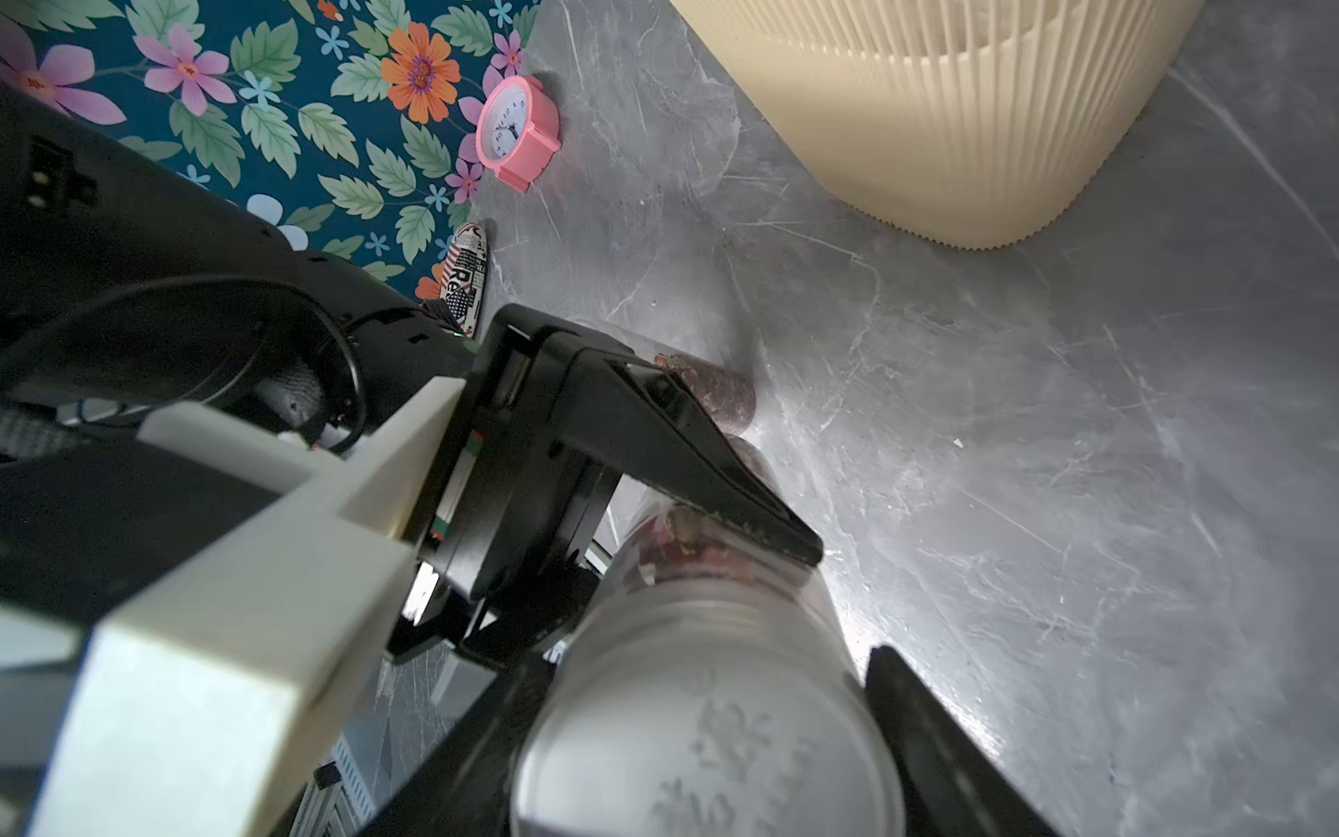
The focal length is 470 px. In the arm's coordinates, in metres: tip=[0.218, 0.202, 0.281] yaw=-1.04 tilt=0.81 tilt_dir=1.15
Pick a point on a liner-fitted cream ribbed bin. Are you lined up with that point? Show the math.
Liner-fitted cream ribbed bin: at (955, 111)
Spot straight below the gripper: (901, 549)
Offset right in the picture ≈ 0.055 m
Offset up in the picture ≈ 0.171 m
Picture right, in the arm's axes = (cos(yaw), sin(yaw)) = (cos(-1.04), sin(-1.04)) = (0.506, -0.862)
Picture up, in the arm's axes = (-sin(yaw), cos(yaw)) = (0.862, 0.506)
Move = offset right * picture right + offset up * picture up = 0.055 * (0.506, -0.862) + 0.171 * (0.862, 0.506) = (0.175, 0.039) m
Goal = tip + move = (0.218, 0.202) + (0.175, 0.039) = (0.393, 0.241) m
Length of the move = sqrt(0.175^2 + 0.039^2) = 0.179 m
Lined up (within 0.02 m)? 0.179 >= 0.02, so no
